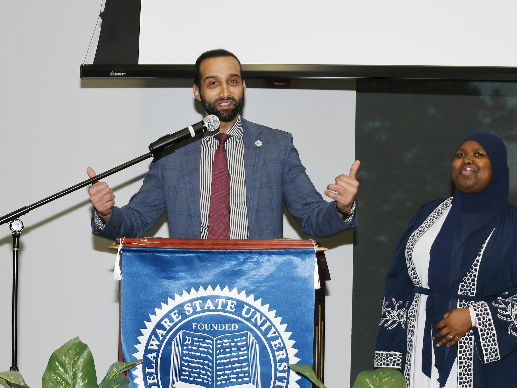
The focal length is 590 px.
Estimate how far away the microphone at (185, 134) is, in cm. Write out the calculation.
Opposite edges: (148, 148), (219, 119)
Physical size across the view ≈ 25.2 cm
Apparent size = √((219 − 148)² + (148 − 119)²) = 77 px
Depth = focal length × physical size / apparent size = 590 × 25.2 / 77 = 193.1 cm
